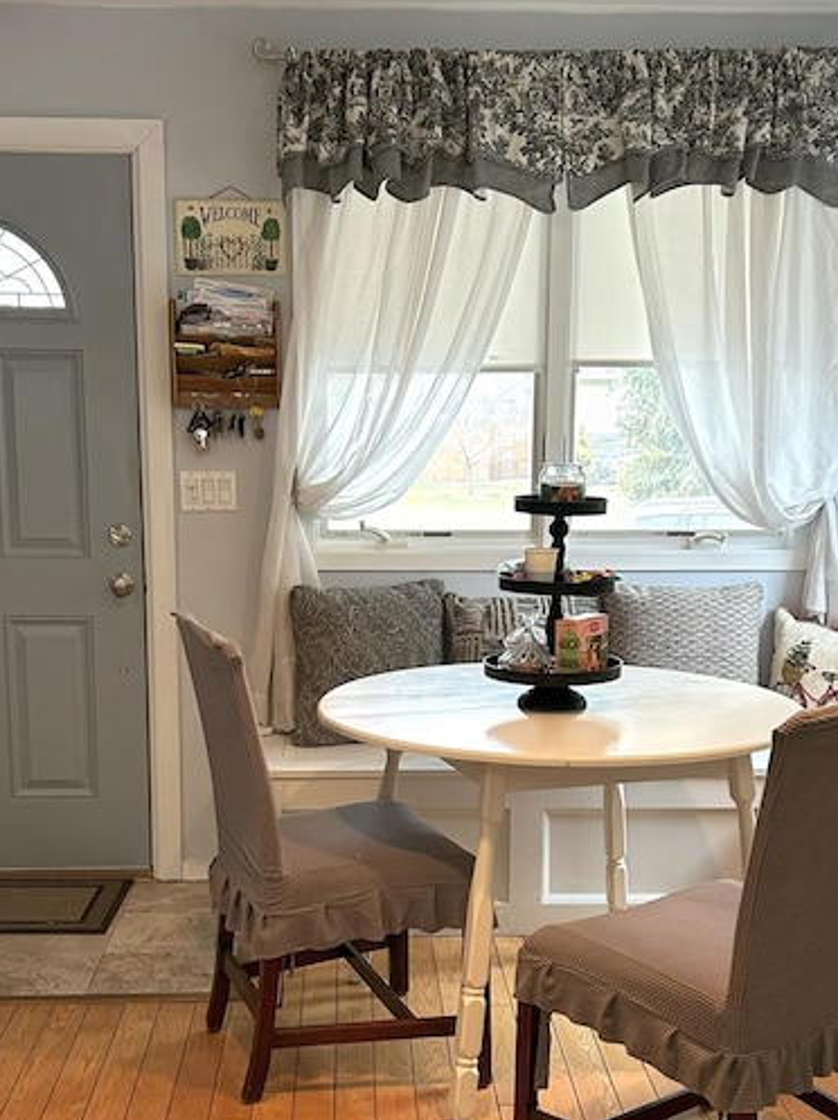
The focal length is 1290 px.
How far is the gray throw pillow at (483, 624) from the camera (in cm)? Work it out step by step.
Edges: (444, 624), (517, 624)
True size ≈ 20.8 cm
Apparent size = 517 − 444 = 73 px
Distance from the camera = focal length × true size ÷ apparent size = 1290 × 20.8 ÷ 73 = 367.6 cm
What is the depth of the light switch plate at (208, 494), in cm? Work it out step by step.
Edges: (179, 491), (237, 491)
True size ≈ 16.8 cm
Apparent size = 237 − 179 = 58 px
Distance from the camera = focal length × true size ÷ apparent size = 1290 × 16.8 ÷ 58 = 373.7 cm
